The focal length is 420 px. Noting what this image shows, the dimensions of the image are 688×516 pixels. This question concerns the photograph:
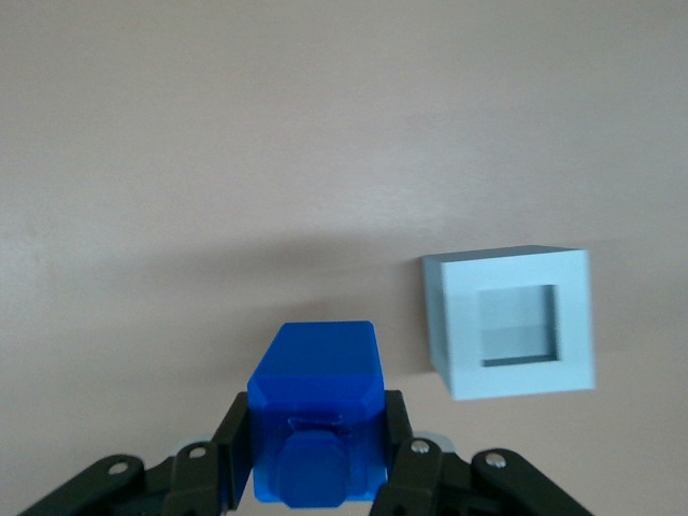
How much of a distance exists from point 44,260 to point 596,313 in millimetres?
459

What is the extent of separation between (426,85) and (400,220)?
10.9 cm

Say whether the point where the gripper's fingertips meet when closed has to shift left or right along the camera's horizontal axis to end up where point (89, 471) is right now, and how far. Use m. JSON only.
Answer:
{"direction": "left", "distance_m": 0.052}

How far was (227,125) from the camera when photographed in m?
0.331

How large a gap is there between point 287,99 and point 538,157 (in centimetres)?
20.6

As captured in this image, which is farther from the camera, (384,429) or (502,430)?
(502,430)

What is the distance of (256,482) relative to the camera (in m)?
0.141

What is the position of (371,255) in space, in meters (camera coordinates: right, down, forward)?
(0.018, -0.003, 0.338)

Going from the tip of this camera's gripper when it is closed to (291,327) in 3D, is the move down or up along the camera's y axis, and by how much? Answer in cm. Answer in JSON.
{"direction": "up", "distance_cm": 2.0}

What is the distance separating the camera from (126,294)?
34.3 centimetres

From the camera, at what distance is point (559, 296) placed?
10.21 inches

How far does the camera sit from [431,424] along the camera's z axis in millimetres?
349

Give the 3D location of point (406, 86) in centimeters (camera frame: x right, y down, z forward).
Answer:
(4.6, -13.7, 32.7)

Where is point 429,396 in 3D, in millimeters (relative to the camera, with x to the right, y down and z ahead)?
(68, 115, 347)

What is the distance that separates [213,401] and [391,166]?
0.809ft

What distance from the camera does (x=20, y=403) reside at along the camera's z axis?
0.352 m

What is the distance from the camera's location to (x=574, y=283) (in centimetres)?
25.9

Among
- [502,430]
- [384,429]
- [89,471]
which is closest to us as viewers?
[89,471]

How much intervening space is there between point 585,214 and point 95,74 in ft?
1.348

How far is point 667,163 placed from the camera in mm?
329

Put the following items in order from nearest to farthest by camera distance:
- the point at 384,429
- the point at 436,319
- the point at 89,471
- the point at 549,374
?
the point at 89,471 → the point at 384,429 → the point at 549,374 → the point at 436,319

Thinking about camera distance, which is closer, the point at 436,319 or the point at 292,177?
the point at 436,319

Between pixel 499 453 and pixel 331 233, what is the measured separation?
0.252 meters

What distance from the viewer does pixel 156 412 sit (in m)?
0.351

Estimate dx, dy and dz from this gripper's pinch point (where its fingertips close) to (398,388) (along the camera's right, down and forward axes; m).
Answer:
(0.051, 0.056, 0.191)

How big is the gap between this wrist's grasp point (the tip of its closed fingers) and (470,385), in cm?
14.4

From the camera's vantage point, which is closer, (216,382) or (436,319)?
(436,319)
